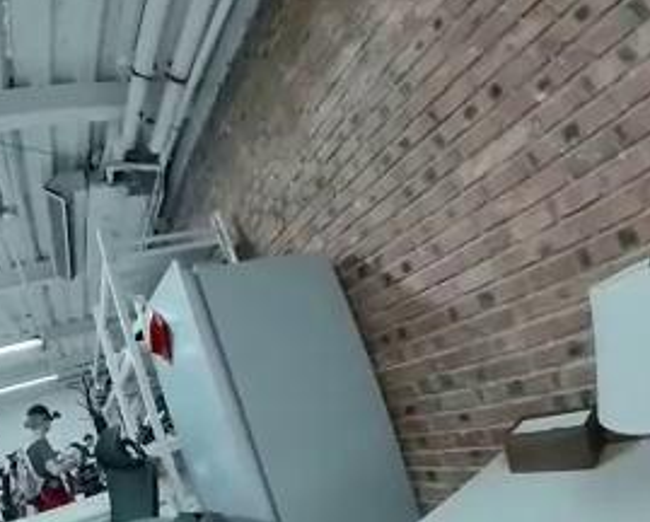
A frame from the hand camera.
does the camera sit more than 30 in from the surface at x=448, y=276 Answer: Yep.
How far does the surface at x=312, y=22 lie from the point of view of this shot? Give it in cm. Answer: 125.7 cm.
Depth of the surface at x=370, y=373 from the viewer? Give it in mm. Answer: 1163 mm.
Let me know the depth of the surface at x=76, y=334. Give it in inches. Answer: 128.7 in.
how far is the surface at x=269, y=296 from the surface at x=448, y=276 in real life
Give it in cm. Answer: 49.9 cm.
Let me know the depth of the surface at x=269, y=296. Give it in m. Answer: 1.051 m.
